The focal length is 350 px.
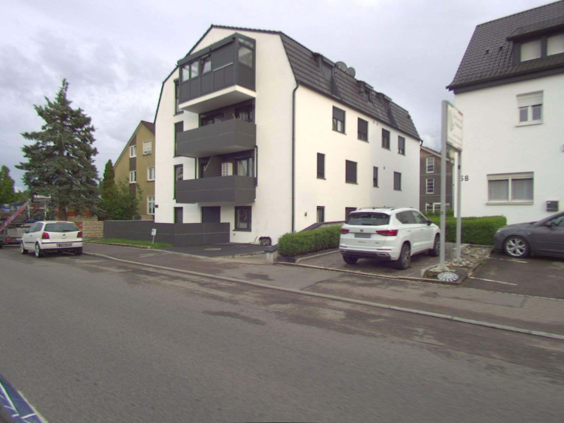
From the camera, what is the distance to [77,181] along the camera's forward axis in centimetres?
2758

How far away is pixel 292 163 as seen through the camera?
1720cm

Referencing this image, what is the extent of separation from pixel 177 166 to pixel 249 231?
808cm

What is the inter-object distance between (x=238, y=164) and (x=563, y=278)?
620 inches

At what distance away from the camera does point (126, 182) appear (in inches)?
1325

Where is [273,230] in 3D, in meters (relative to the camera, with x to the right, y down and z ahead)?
(-0.46, 0.93, 18.02)

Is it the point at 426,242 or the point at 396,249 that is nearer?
the point at 396,249

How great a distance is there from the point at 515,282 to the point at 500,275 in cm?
57

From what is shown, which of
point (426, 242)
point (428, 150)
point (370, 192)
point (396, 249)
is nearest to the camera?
point (396, 249)

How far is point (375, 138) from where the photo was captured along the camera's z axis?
24.0 metres

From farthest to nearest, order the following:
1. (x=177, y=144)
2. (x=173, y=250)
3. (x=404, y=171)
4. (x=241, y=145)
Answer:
(x=404, y=171) → (x=177, y=144) → (x=241, y=145) → (x=173, y=250)

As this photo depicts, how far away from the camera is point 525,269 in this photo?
8367 mm

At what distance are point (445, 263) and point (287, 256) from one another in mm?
4506

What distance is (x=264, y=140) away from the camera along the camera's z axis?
18.5m

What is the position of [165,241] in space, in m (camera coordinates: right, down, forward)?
(-5.91, 1.47, 17.86)

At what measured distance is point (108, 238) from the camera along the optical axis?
21.9 m

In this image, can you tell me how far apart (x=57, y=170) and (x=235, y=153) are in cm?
1591

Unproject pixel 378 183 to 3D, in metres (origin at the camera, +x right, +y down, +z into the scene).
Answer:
(6.67, -1.90, 24.41)

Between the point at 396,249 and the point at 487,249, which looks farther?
the point at 487,249

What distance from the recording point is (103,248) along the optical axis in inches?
709

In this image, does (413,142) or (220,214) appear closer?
(220,214)

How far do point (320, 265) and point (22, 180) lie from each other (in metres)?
26.5

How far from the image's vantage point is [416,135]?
99.1 feet
